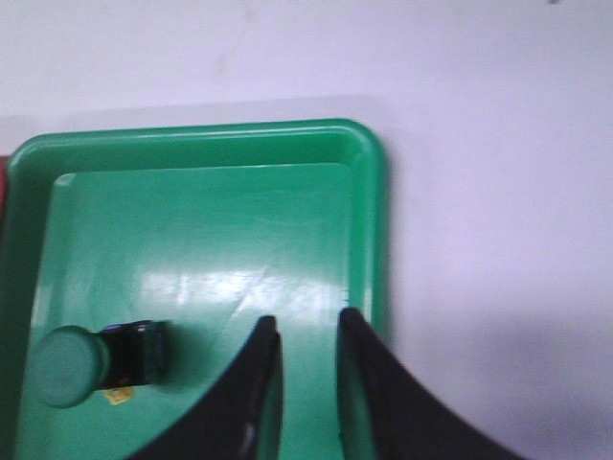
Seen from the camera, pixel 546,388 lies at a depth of 0.26 meters.
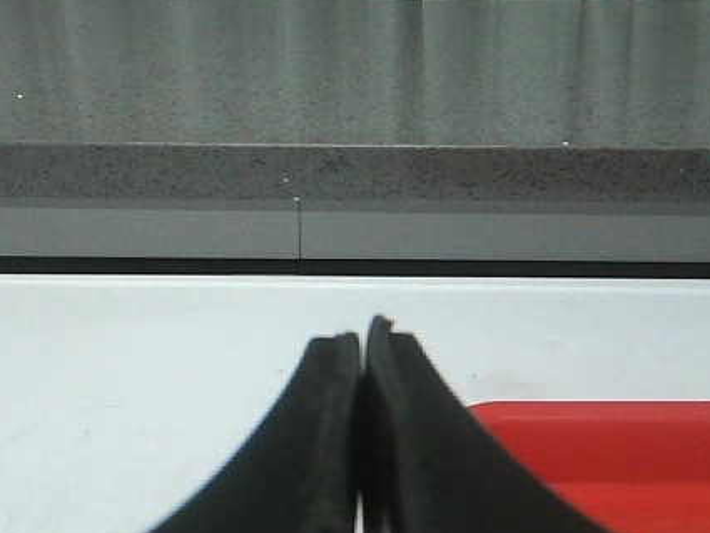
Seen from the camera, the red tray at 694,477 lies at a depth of 0.39 meters.
